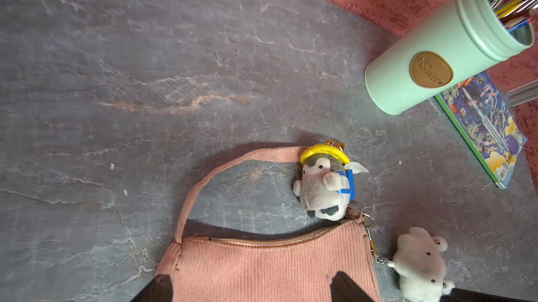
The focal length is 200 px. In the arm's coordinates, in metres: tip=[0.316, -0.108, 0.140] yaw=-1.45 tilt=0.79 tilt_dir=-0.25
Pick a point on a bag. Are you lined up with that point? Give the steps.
Bag: at (251, 289)
Spot straight below the gripper: (212, 253)
Offset right in the picture ≈ 0.045 m
Offset up in the picture ≈ -0.038 m
Picture right, in the arm's axes = (cos(yaw), sin(yaw)) = (cos(-1.45), sin(-1.45)) = (0.121, -0.993)
Picture up, in the arm's axes = (-sin(yaw), cos(yaw)) = (0.993, 0.121)
Move = offset right * picture right + offset up * picture up = 0.045 * (0.121, -0.993) + (-0.038) * (0.993, 0.121) = (-0.032, -0.049) m
Goal = tip + move = (0.316, -0.108) + (-0.032, -0.049) = (0.284, -0.157) m
Distance to move = sqrt((-0.032)^2 + (-0.049)^2) = 0.059 m
Lined up (within 0.02 m)? 0.059 >= 0.02, so no
